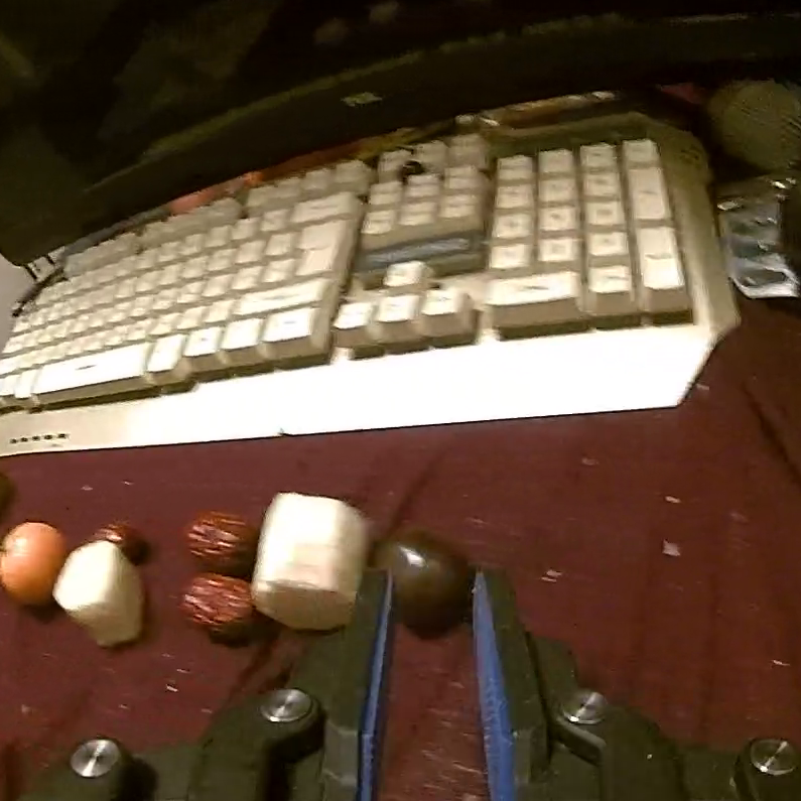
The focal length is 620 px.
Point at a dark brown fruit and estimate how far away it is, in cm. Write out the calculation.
Position in the image: (432, 576)
Edge pixels: (407, 530), (450, 628)
Size in the image = √((450 - 407)² + (628 - 530)²) = 107 px
Physical size ≈ 2.8 cm
Distance from the camera = focal length × physical size / size in the image = 620 × 2.8 / 107 = 16.2 cm
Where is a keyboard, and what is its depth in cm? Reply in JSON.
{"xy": [544, 271], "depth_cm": 21.2}
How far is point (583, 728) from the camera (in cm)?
7.2
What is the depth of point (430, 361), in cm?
22.6
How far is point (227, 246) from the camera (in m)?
0.294
